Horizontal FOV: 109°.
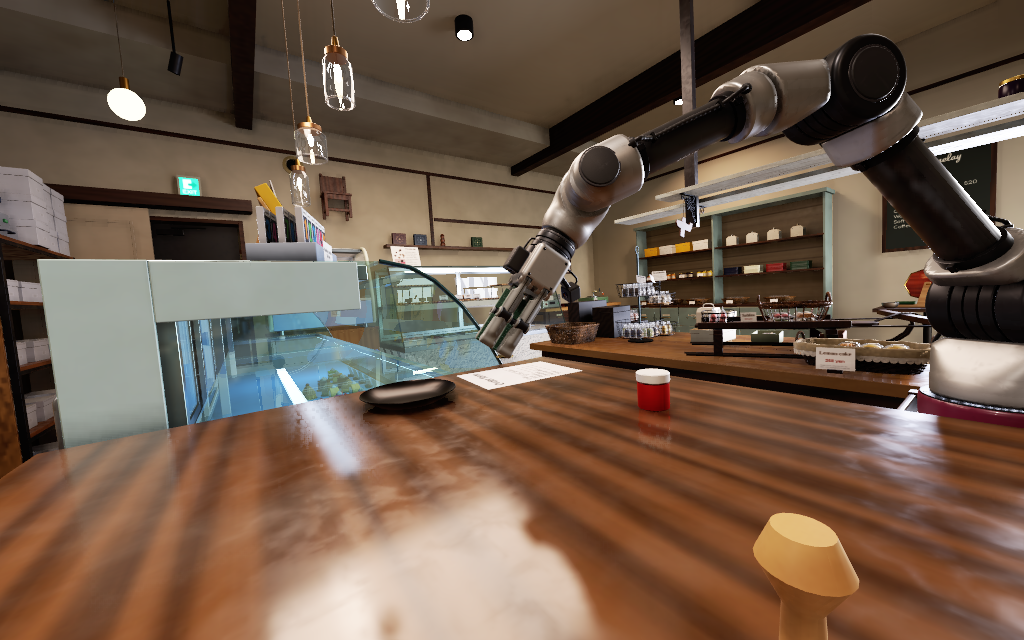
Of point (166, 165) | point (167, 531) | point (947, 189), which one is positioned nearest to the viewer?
point (167, 531)

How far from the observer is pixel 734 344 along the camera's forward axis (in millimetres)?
1897

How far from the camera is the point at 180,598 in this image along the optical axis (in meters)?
0.206

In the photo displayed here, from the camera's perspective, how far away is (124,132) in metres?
3.067

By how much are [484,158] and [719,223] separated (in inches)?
125.04

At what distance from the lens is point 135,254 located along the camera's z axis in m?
3.062

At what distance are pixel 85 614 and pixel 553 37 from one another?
3.794m

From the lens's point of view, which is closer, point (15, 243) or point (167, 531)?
point (167, 531)

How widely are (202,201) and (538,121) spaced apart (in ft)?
11.735

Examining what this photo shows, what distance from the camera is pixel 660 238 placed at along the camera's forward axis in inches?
211.85

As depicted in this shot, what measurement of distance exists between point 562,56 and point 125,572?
399.2 centimetres

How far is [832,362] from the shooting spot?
1.248 meters

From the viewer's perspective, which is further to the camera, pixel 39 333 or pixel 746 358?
pixel 39 333

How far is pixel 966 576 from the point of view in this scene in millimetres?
188

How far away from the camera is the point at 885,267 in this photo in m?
3.542

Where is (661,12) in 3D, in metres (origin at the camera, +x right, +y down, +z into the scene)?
(1.146, -2.357, 2.811)

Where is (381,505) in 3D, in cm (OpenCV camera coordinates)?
(-10.2, 14.6, 28.8)

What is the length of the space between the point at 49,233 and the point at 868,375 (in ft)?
15.118

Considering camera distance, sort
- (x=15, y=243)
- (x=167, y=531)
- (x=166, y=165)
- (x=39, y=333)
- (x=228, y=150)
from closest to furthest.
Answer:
(x=167, y=531)
(x=15, y=243)
(x=39, y=333)
(x=166, y=165)
(x=228, y=150)

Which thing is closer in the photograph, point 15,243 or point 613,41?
point 15,243

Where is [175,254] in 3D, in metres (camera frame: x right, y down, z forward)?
(-3.057, -0.595, 3.332)

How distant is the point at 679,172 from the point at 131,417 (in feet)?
19.086

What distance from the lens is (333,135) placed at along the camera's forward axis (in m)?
3.996
